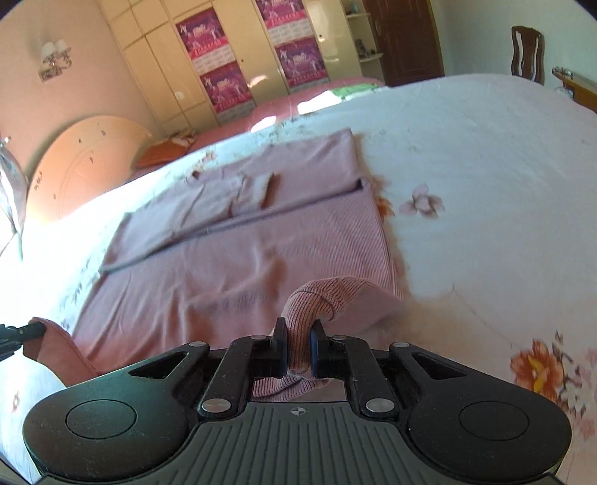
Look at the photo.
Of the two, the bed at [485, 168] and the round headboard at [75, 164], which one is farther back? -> the round headboard
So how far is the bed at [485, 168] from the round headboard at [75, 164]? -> 1.94 m
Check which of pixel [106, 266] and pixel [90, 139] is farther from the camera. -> pixel [90, 139]
